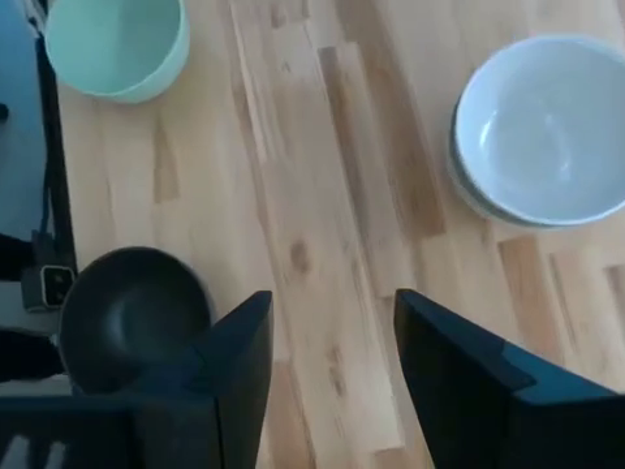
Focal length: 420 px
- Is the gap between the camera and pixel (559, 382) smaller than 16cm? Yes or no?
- Yes.
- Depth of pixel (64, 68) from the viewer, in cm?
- 43.1cm.
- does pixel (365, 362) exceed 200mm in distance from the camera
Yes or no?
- Yes.
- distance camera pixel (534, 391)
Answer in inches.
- 2.3in.
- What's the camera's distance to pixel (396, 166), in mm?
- 461mm.
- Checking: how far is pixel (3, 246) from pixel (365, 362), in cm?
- 122.2cm.
